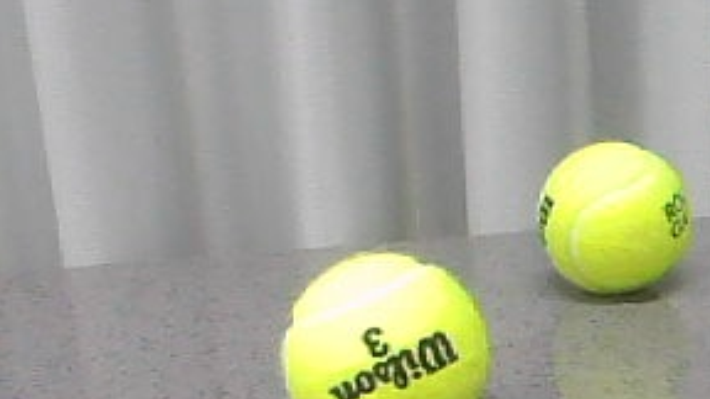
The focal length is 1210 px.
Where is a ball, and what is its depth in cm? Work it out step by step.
Pixel: (383, 341)
Endpoints: (290, 326), (485, 387)
Span in the image = sqrt((485 - 290)^2 + (387 - 326)^2) = 204 px
Physical span ≈ 6.6 cm
Depth = focal length * physical span / span in the image = 1210 * 6.6 / 204 = 39.1 cm
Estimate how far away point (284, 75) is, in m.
0.657
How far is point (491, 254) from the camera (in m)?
0.636
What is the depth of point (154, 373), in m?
0.503
